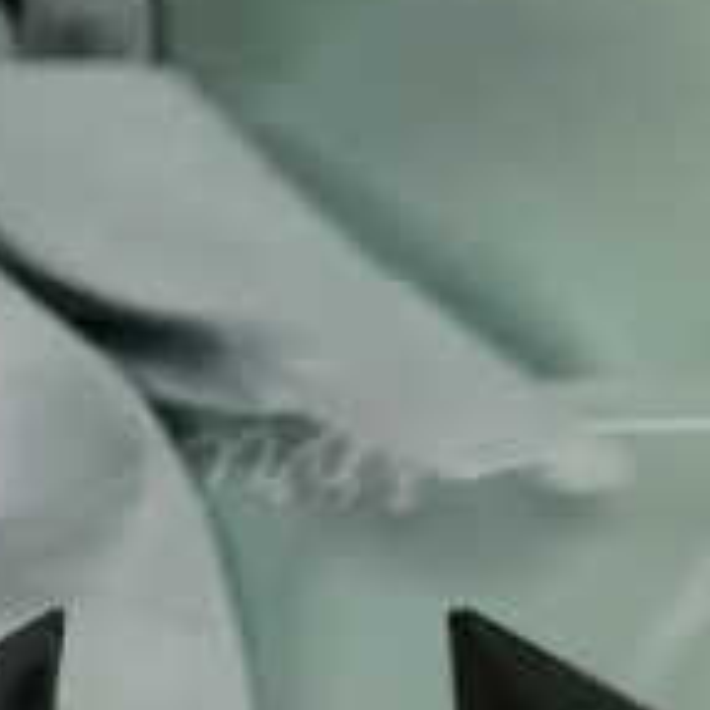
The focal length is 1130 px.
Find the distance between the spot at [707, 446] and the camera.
~21.7 cm
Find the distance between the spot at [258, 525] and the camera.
~25.6 cm
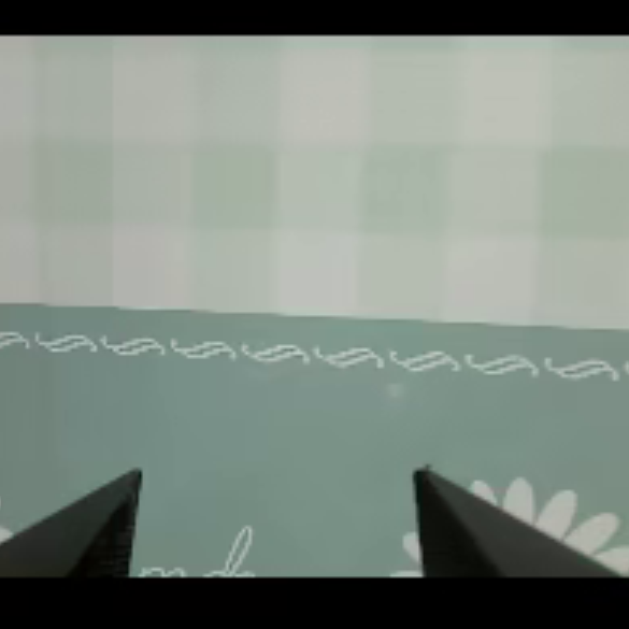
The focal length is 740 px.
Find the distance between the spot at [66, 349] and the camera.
~36.2 cm
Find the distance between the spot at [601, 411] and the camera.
~34.6 cm
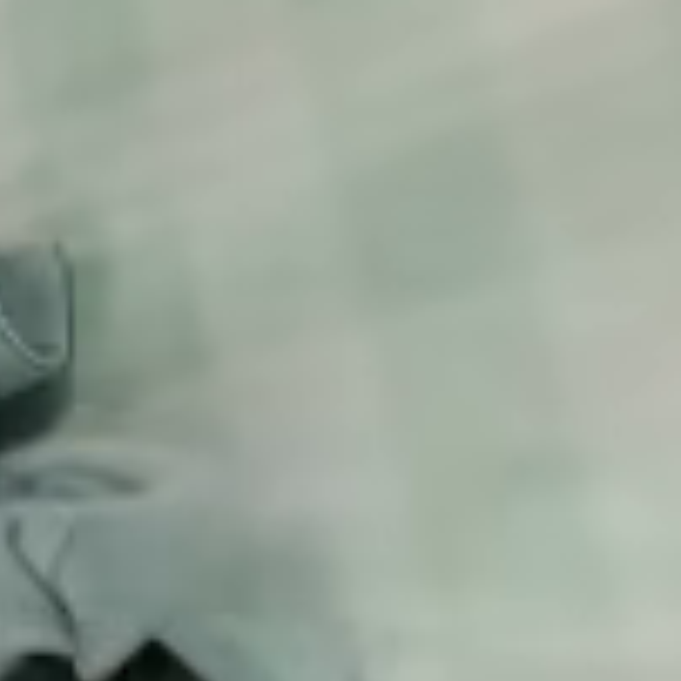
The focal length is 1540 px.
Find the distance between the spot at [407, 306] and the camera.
~35.0 cm
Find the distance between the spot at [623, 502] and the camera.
~32.8 cm
